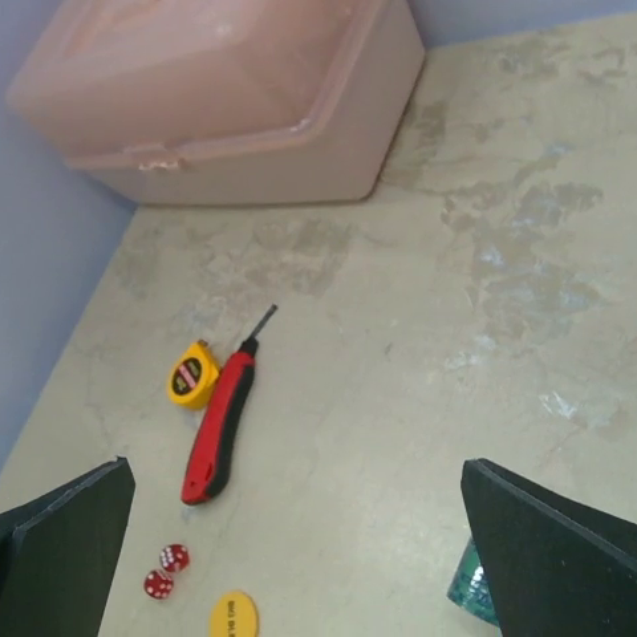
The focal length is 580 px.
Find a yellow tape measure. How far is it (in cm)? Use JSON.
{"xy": [195, 370], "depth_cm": 56.3}
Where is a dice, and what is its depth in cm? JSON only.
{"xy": [173, 556], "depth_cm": 48.4}
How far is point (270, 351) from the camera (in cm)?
54.5
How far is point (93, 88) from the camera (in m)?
0.540
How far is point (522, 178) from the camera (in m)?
0.467
